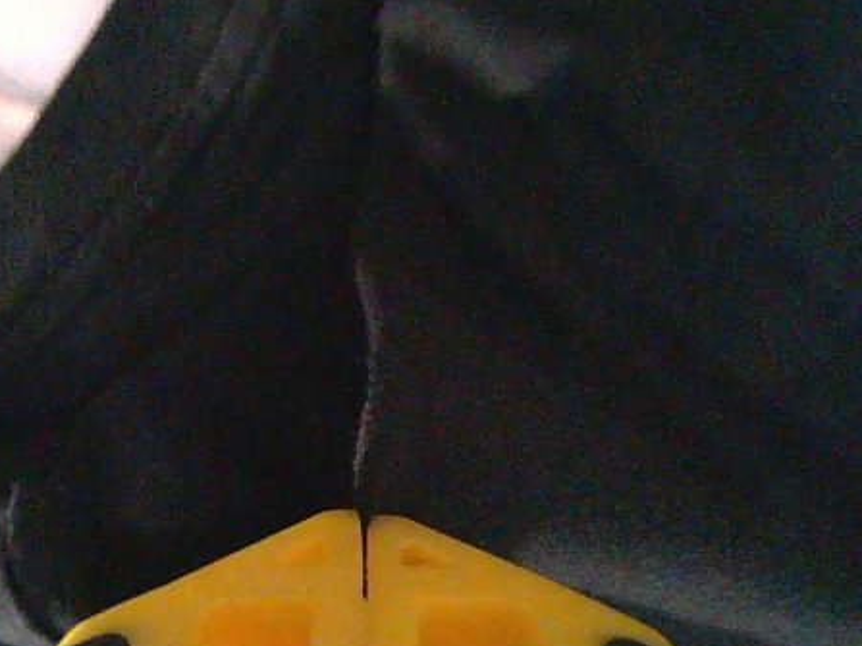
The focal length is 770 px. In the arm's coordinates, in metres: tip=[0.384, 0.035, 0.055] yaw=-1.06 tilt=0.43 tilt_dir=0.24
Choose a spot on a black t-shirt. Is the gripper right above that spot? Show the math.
Black t-shirt: pixel (662, 197)
Going straight down, the gripper lands at: (333, 471)
Offset right in the picture: about 0.058 m
Offset up in the picture: about 0.046 m
Picture right, in the arm's axes = (cos(yaw), sin(yaw)) = (cos(-1.06), sin(-1.06)) = (0.489, -0.872)
Picture up, in the arm's axes = (-sin(yaw), cos(yaw)) = (0.872, 0.489)
Move = offset right * picture right + offset up * picture up = 0.058 * (0.489, -0.872) + 0.046 * (0.872, 0.489) = (0.068, -0.028) m
Target = tip + move = (0.384, 0.035) + (0.068, -0.028) = (0.452, 0.007) m
Distance to move = sqrt(0.068^2 + (-0.028)^2) = 0.074 m
Lined up (within 0.02 m)? 0.074 >= 0.02, so no
